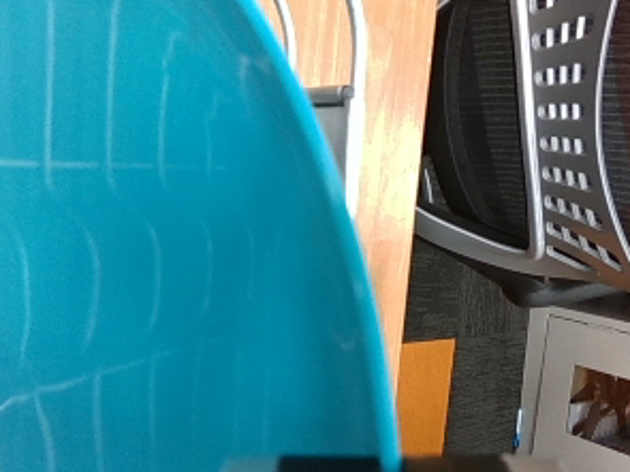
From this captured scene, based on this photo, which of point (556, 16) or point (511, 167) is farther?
point (511, 167)

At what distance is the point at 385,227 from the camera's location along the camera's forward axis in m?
0.414

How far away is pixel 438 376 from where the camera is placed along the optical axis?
5.496 feet

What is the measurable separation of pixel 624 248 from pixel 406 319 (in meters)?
0.892

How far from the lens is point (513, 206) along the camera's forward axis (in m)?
0.897

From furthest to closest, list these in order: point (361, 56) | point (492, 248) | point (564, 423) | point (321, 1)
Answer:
1. point (564, 423)
2. point (492, 248)
3. point (321, 1)
4. point (361, 56)

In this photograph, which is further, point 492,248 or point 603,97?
point 492,248

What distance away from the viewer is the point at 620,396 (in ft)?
6.289

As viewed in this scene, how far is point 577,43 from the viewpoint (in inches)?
26.32

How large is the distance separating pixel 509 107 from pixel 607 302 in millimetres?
1265

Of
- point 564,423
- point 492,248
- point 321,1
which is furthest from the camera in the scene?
point 564,423

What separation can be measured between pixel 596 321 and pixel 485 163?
1.078 meters

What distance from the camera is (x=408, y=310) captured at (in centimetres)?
157.1

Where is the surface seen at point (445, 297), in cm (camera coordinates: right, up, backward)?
(33.2, -15.8, -165.6)

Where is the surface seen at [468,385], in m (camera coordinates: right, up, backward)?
(0.418, -0.407, -1.768)

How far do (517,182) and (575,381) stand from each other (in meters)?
1.203

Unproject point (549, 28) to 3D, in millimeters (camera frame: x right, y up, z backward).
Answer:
(253, 223, -701)

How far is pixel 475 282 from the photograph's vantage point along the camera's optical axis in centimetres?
173.1

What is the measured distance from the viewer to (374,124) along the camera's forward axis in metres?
0.398

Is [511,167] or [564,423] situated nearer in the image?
[511,167]

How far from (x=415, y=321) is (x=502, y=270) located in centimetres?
68.8

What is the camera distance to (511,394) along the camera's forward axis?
1.911m

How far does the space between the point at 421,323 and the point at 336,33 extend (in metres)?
1.305
